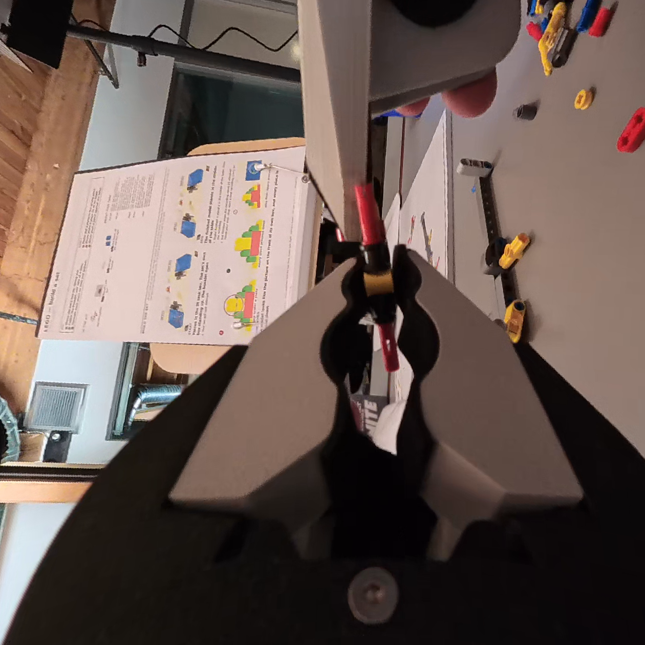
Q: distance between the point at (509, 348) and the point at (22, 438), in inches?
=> 176.5 in
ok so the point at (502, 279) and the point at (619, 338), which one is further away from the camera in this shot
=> the point at (502, 279)
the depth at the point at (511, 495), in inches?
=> 2.4 in
